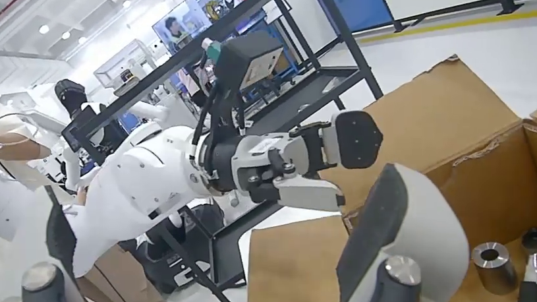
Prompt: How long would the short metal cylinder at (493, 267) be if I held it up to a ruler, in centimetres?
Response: 6.2 cm

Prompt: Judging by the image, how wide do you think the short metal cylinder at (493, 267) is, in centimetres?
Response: 3.8 cm

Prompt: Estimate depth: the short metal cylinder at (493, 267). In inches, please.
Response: 13.9 in

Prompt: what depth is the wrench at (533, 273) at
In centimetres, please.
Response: 34.4 cm

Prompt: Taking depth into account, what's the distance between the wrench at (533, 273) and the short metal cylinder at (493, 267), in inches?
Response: 1.8 in

